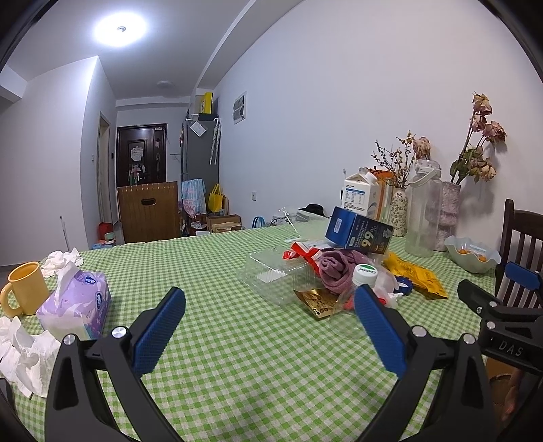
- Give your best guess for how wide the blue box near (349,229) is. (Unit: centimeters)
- To fit around the blue box near (349,229), the fingers should spread 5.8 cm.
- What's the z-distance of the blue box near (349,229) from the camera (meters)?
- The blue box near (349,229) lies at roughly 0.324 m from the camera.
